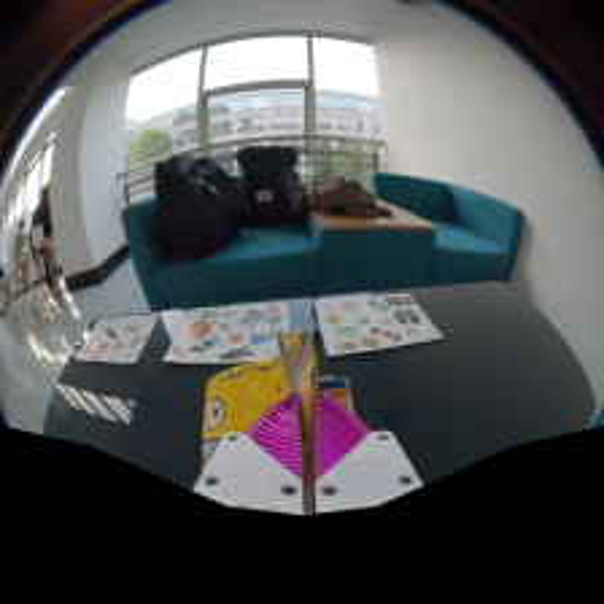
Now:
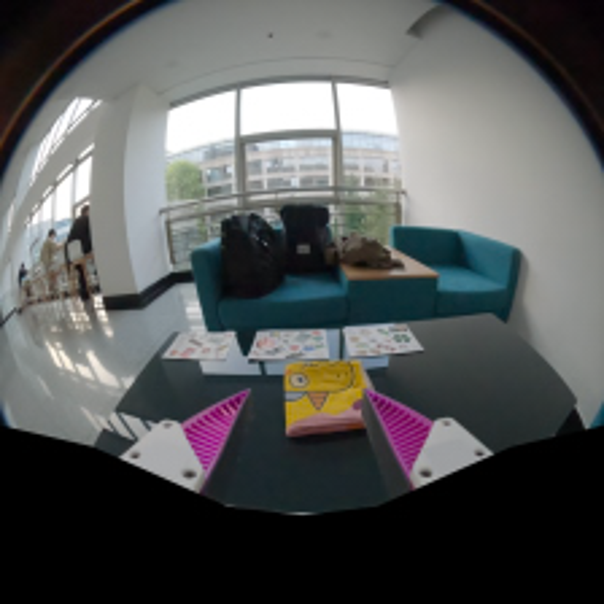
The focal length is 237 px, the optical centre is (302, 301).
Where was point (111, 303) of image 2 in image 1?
[73, 282]
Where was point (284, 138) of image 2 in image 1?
[252, 90]
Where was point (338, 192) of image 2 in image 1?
[309, 141]
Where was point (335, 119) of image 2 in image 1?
[309, 71]
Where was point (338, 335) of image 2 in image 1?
[309, 311]
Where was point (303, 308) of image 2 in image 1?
[261, 270]
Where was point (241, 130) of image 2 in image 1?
[204, 85]
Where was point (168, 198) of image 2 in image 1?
[127, 162]
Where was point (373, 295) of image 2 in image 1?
[354, 250]
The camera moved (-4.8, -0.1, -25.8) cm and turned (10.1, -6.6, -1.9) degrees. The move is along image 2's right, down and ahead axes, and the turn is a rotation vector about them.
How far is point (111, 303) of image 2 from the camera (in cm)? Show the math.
Match in image 1: (73, 282)
Lens distortion: too large to triangulate
Depth: about 227.1 cm
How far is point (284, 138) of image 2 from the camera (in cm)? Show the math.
Match in image 1: (252, 90)
Lens distortion: too large to triangulate
Depth: about 252.6 cm
